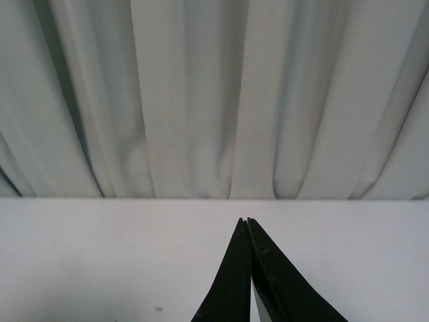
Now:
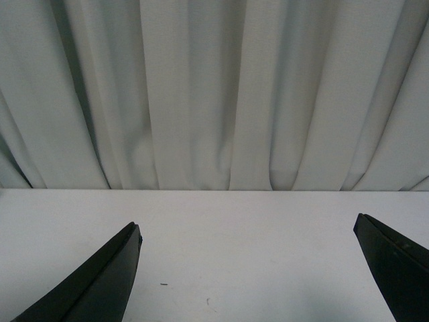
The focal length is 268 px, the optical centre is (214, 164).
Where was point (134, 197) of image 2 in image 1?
[129, 207]
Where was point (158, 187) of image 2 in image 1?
[154, 195]
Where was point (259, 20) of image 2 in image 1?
[264, 17]
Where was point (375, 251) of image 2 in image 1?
on the gripper
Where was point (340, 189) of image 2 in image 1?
[349, 197]
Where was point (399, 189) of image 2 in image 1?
[412, 197]
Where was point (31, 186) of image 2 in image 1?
[20, 195]
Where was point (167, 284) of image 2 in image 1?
[162, 309]
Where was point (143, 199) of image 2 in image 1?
[139, 209]
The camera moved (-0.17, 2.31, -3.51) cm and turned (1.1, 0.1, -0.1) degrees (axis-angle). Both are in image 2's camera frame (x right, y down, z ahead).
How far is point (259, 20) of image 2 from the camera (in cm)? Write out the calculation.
In image 1: (264, 17)
Lens distortion: small
Corrected for the turn = (264, 17) rotated by (-1.1, -0.1, 0.1) degrees = (263, 24)
Shift in x = 263 - 259 = 4 px, too small to triangulate
Estimated depth ≈ 34.7 cm
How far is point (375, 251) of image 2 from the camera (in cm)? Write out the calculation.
In image 1: it moves with the camera, so can't triangulate
Estimated depth ≈ 9.0 cm
